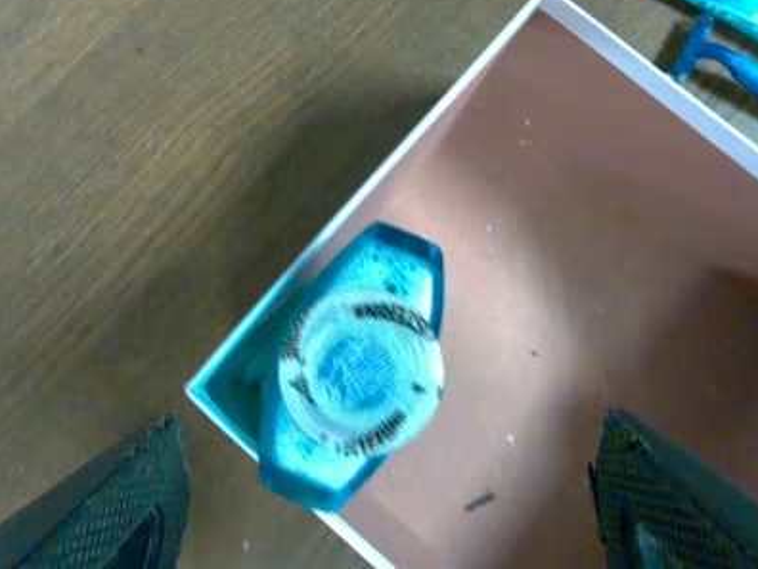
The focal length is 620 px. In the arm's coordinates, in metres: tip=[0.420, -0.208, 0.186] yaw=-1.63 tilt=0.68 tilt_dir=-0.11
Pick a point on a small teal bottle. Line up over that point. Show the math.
Small teal bottle: at (353, 380)
Where the gripper would land: (385, 431)
Error right in the image ≈ -0.006 m
Error up in the image ≈ 0.010 m
Image right, in the arm's axes = (cos(yaw), sin(yaw)) = (cos(-1.63), sin(-1.63)) = (-0.059, -0.998)
Image up, in the arm's axes = (-sin(yaw), cos(yaw)) = (0.998, -0.059)
Move = error right × image right + error up × image up = -0.006 × (-0.059, -0.998) + 0.010 × (0.998, -0.059) = (0.010, 0.005) m
Goal = tip + move = (0.420, -0.208) + (0.010, 0.005) = (0.430, -0.203) m
Distance to move = √(0.010² + 0.005²) = 0.011 m
Lined up before moving (within 0.02 m)? 0.011 < 0.02, so yes
